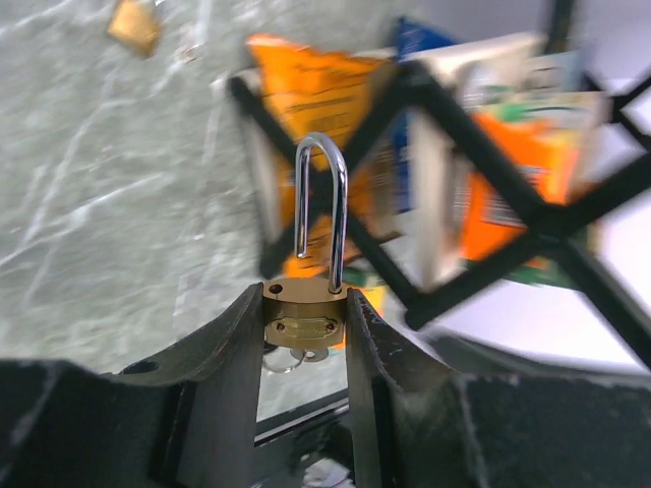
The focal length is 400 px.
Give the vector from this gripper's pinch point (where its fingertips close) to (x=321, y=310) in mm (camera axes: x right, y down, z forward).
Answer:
(5, 4, -11)

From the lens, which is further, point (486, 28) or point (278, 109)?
point (486, 28)

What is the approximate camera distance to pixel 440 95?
0.289m

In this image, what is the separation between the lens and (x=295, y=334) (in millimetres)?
142

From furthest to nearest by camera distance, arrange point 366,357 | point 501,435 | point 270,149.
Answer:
point 270,149, point 366,357, point 501,435

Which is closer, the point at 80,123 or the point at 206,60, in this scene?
the point at 80,123

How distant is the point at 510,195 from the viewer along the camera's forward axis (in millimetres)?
288

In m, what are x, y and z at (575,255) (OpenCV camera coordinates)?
(0.175, 0.006, 0.276)

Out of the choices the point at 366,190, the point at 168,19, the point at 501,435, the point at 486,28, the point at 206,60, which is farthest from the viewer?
the point at 486,28

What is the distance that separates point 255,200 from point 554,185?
1.047 ft

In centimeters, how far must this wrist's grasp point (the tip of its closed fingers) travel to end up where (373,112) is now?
21.1

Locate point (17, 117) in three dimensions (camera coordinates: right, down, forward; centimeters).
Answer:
(-22.3, -9.4, 28.7)

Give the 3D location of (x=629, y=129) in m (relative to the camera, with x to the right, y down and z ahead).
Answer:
(0.471, -0.181, 0.609)

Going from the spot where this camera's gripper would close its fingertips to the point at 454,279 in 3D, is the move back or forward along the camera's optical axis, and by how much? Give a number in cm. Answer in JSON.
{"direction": "forward", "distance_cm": 18.3}

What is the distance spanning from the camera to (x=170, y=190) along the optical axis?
1.294 feet

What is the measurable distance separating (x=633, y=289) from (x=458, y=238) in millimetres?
545

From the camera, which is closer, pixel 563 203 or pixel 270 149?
pixel 563 203

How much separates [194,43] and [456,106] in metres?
0.260

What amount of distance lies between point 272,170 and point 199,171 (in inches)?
3.14

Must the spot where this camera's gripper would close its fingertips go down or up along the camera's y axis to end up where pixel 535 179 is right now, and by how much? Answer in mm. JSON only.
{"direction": "up", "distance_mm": 70}

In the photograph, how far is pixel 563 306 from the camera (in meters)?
0.762

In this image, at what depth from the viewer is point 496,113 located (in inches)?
12.45

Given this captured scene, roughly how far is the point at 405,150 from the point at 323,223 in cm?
24.1

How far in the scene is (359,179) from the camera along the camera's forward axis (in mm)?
534

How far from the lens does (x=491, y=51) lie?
37.9cm

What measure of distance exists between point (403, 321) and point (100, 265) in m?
0.284

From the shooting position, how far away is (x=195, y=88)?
395 millimetres
